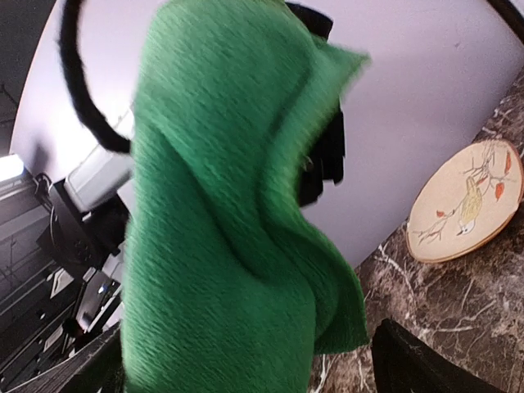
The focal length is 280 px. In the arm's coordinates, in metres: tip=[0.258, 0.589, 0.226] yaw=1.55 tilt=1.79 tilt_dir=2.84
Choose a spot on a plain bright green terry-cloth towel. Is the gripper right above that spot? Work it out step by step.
Plain bright green terry-cloth towel: at (239, 291)
Where the gripper would land: below the image
Offset right in the image ≈ 0.020 m
Offset up in the image ≈ -0.023 m, after correcting for the viewing angle (in raw pixels, the point is above the landing spot)
Image right, in the arm's axes = (cos(yaw), sin(yaw)) = (cos(1.55), sin(1.55)) = (0.021, 1.000)
Image up, in the arm's axes = (-sin(yaw), cos(yaw)) = (-1.000, 0.021)
Move = offset right · image right + offset up · image up = 0.020 · (0.021, 1.000) + (-0.023) · (-1.000, 0.021) = (0.023, 0.020) m
New position = tip + move = (0.258, 0.589) + (0.023, 0.020) = (0.281, 0.609) m
Distance to move = √(0.023² + 0.020²) = 0.030 m
Lined up (within 0.02 m)? 0.030 ≥ 0.02, so no
